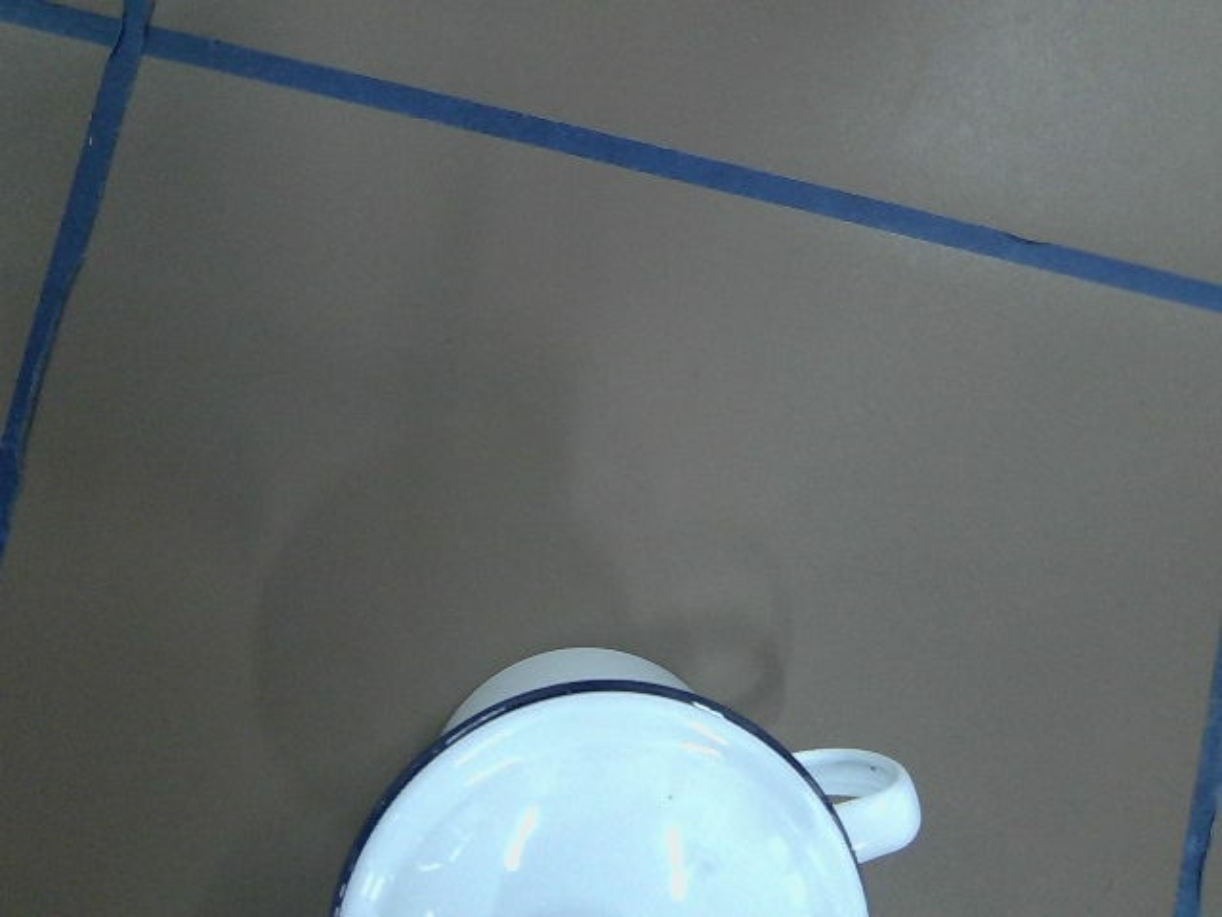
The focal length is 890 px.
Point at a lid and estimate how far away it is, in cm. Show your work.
Location: (587, 797)
Edge pixels: (384, 799), (825, 799)
Size in the image = 825 - 384 = 441 px
True size ≈ 8.9 cm
Depth = focal length * true size / size in the image = 890 * 8.9 / 441 = 18.0 cm
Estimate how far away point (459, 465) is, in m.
0.281
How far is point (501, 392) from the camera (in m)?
0.283
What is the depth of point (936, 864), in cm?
28.5
